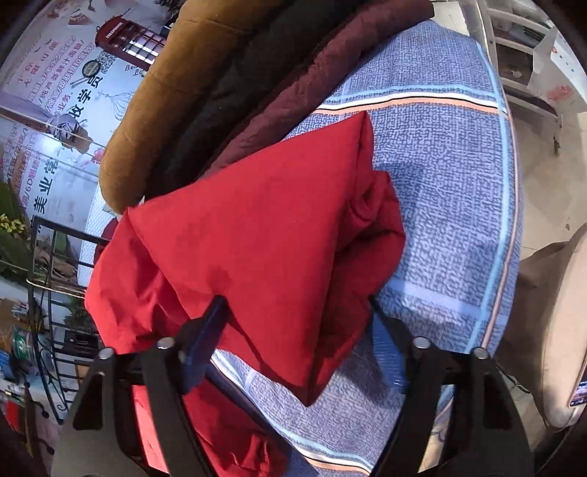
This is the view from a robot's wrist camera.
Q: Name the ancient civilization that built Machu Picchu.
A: the Inca
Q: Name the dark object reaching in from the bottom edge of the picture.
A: a black robotic gripper
Q: Looking at this photo, what's the depth of the spot at pixel (354, 280)? (Unit: meters) Reply in plain English.
A: The spot at pixel (354, 280) has a depth from the camera of 0.108 metres.
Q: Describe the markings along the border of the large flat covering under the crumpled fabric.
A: It has light blue and tan stripes running along its edge.
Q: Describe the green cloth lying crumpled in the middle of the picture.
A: The crumpled cloth is red, not green.
Q: How far does the camera sit from the blue-grey checked cloth at (440, 121)? (Unit: meters) Reply in plain English.
A: The blue-grey checked cloth at (440, 121) appears at a camera distance of 0.116 metres.
